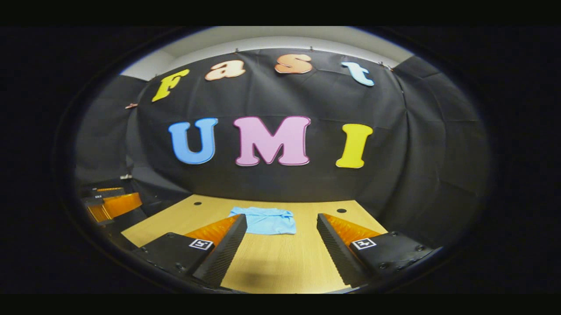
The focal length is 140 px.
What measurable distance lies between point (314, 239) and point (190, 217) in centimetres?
66.8

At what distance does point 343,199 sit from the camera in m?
0.806

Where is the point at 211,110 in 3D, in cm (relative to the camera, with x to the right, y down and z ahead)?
(-41.2, -33.6, 70.5)

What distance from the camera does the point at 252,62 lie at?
2.073 feet

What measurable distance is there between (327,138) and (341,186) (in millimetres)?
338

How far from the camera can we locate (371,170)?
2.454 feet

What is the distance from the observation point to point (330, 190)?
0.783 meters

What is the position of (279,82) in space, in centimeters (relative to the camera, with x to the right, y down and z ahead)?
(-1.0, -48.7, 65.5)

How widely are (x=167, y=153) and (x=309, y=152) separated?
87.6 centimetres

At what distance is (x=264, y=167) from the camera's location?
767mm

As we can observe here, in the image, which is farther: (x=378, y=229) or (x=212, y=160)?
(x=212, y=160)

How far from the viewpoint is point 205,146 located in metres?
0.728

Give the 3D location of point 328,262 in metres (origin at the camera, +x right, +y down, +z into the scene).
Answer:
(0.166, 0.402, 0.343)

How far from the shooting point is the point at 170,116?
63.3 centimetres

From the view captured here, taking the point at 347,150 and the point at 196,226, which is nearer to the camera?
the point at 196,226

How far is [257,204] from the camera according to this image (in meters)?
0.849

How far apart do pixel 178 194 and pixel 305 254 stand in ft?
2.993

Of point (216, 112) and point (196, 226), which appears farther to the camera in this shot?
point (216, 112)

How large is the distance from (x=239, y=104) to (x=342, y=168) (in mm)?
717

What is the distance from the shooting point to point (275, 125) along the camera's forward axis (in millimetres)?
705

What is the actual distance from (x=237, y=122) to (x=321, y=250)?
0.791m
